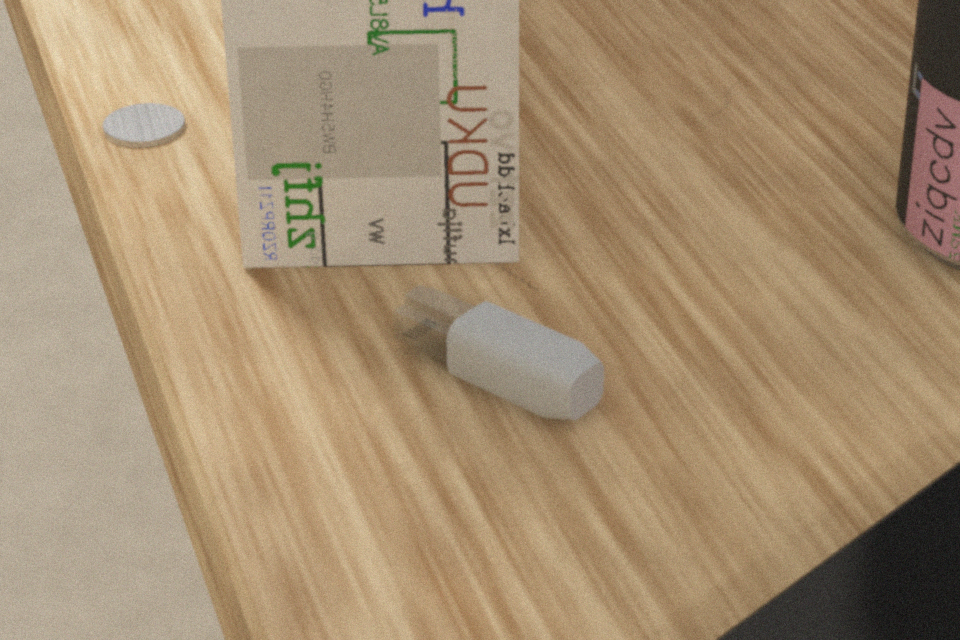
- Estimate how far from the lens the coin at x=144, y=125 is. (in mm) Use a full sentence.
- From the lens, the coin at x=144, y=125 is about 512 mm away.
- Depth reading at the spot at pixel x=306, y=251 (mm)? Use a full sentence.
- The z-distance from the camera to the spot at pixel x=306, y=251 is 457 mm.
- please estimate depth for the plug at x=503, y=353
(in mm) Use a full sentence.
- From the viewpoint of this photo, the plug at x=503, y=353 is 410 mm away.
